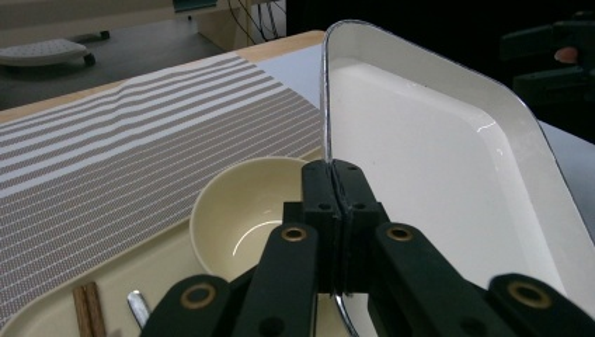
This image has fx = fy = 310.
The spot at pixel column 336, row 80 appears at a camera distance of 8.5 inches.
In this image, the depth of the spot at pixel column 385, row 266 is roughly 2.6 inches.
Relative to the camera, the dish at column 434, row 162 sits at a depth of 8.1 inches.
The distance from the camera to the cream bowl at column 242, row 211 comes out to 10.7 inches.
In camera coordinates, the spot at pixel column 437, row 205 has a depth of 7.4 inches.
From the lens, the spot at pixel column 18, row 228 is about 10.3 inches away.
